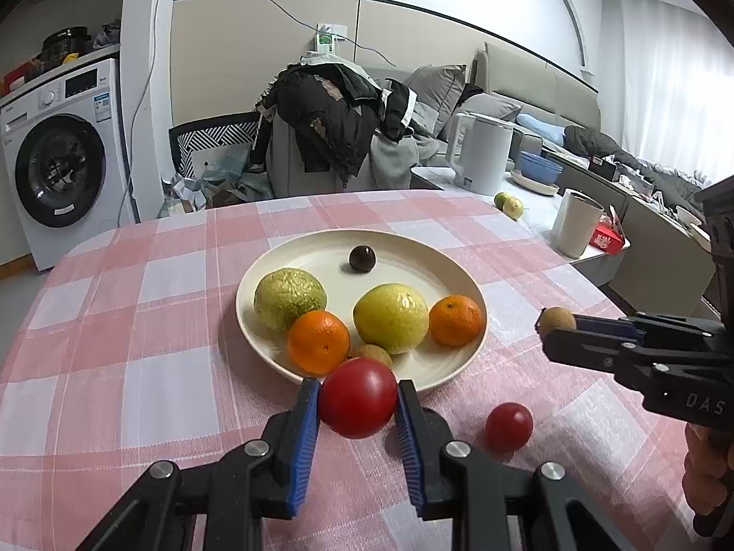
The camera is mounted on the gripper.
The red tomato is approximately 24 millimeters in width.
The cream plate sits 292 millimeters from the camera.
The 3D distance between the green citrus located at (290, 298) and the dark plum located at (362, 259) comes to 111 millimeters.
Of the two, the cup and the pink checked cloth, the one nearest the camera is the pink checked cloth.
The yellow citrus located at (391, 318) lies at a distance from the cream plate located at (449, 271) of about 113 millimeters.
